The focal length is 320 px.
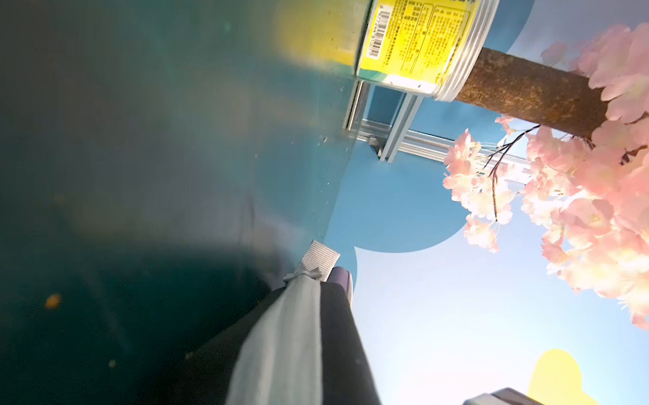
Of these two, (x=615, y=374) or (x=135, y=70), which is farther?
(x=615, y=374)

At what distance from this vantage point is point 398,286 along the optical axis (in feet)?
2.366

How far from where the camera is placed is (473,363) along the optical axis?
699 mm

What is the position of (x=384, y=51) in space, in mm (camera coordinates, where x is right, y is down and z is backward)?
(42, -105, -273)

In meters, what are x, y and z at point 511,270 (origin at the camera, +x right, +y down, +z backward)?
(0.398, 0.146, -0.759)

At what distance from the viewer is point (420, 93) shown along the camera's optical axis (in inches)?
11.60

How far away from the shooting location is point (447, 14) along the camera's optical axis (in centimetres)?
26.0

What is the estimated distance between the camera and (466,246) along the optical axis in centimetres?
76.1

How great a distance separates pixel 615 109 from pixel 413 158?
1.575 feet

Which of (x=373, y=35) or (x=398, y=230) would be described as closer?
(x=373, y=35)

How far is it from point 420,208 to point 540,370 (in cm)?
39.8

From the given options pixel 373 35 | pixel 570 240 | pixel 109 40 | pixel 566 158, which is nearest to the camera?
pixel 109 40

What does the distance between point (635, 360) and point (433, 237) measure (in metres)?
0.468

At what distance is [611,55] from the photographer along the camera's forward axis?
32.2 centimetres

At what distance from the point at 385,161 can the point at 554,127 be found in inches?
16.00

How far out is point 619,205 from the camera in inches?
12.36

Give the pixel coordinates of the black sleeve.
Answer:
(345,394)

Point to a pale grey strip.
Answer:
(276,394)

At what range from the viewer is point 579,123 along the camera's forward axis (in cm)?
38.2
